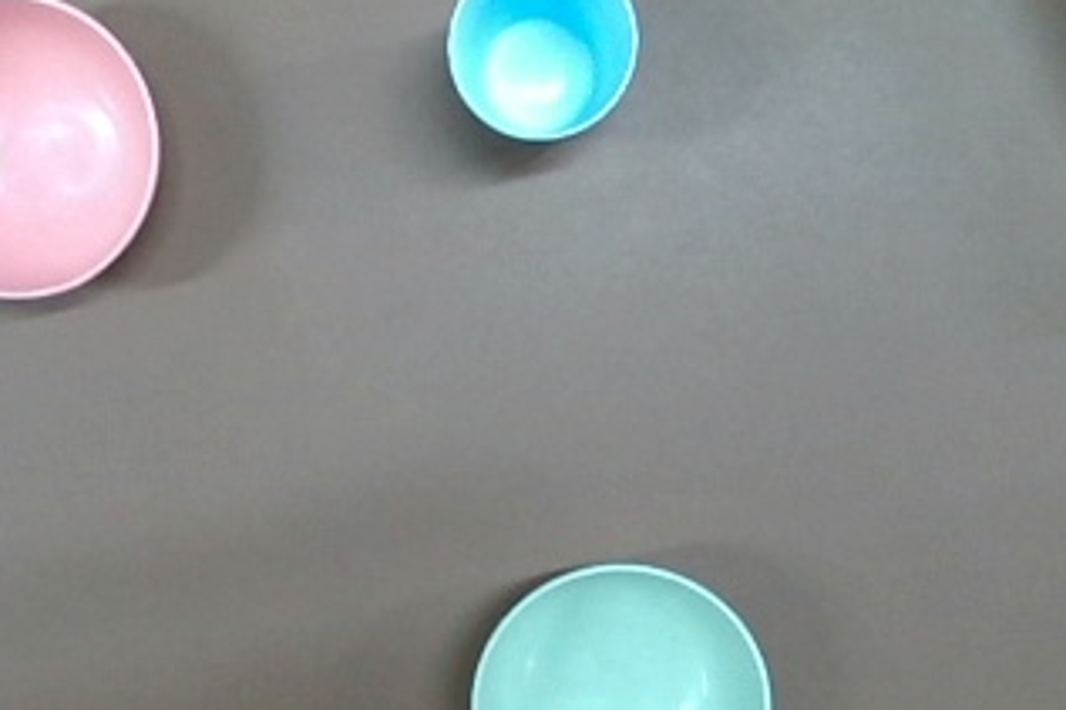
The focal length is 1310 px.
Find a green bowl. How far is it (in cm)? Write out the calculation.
Location: (627, 681)
Edge pixels: (472, 708), (771, 708)
Apparent size = 771 - 472 = 299 px
Physical size ≈ 13.8 cm
Depth = focal length * physical size / apparent size = 1310 * 13.8 / 299 = 60.5 cm
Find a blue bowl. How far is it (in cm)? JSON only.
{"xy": [543, 31], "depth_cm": 59.7}
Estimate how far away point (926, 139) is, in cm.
59.5
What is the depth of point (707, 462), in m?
0.625
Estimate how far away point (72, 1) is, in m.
0.619
